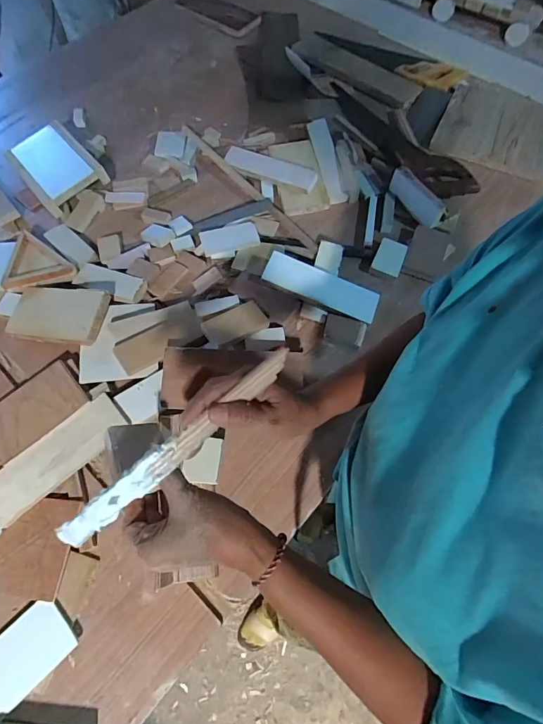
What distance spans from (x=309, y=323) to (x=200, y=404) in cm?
39.7

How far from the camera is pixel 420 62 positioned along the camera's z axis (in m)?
0.949

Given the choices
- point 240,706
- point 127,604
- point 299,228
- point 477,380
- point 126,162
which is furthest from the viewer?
point 240,706

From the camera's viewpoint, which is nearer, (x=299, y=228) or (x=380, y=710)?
(x=380, y=710)

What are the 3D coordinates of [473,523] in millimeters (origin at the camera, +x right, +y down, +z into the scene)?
(120, 96, 237)

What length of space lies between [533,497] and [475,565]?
0.055 m

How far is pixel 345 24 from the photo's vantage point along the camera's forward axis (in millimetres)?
1005

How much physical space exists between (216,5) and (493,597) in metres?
1.403

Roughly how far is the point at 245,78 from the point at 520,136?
2.039 ft

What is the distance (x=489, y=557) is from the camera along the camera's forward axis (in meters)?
0.224

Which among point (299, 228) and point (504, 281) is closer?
point (504, 281)

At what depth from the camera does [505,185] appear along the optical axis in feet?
2.614

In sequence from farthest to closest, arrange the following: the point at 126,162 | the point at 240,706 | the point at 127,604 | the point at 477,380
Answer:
the point at 240,706
the point at 126,162
the point at 127,604
the point at 477,380

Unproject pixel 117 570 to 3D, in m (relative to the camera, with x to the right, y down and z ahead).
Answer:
(-0.205, 0.276, 0.534)

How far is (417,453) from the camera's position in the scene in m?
0.291

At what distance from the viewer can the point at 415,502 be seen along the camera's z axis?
0.276 m

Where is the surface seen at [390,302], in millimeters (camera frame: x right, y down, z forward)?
(215, -108, 714)

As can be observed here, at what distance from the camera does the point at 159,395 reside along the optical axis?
1.978 ft

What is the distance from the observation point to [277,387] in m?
0.339

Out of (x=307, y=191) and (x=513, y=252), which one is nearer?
(x=513, y=252)

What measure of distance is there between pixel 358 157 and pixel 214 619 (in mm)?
848

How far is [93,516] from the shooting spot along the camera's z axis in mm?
292

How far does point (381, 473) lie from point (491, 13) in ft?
3.711
